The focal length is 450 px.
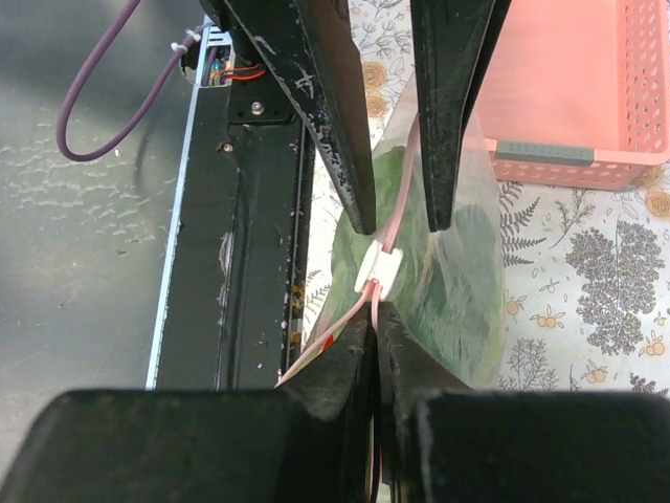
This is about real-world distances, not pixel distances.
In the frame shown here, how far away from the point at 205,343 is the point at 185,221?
0.424ft

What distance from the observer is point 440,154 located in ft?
0.361

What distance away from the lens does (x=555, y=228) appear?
42.3cm

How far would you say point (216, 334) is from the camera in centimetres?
44.3

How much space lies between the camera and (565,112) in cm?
45.7

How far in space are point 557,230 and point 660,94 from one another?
0.474 ft

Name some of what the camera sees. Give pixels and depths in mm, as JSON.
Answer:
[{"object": "zipper", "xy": [409, 169], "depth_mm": 142}]

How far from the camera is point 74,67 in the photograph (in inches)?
22.75

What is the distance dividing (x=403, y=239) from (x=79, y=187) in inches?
19.35

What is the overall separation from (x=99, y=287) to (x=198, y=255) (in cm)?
10.5

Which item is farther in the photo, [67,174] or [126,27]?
[126,27]

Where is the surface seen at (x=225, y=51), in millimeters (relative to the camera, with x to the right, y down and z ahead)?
(-128, -237, 553)

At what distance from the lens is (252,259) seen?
1.518 ft

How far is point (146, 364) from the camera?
1.466ft

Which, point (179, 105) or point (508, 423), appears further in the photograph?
point (179, 105)

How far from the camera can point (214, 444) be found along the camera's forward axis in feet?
0.105

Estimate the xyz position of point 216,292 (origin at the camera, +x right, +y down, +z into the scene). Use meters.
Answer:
(-0.115, 0.041, 0.456)

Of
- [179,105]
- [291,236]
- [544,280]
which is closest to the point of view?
[544,280]
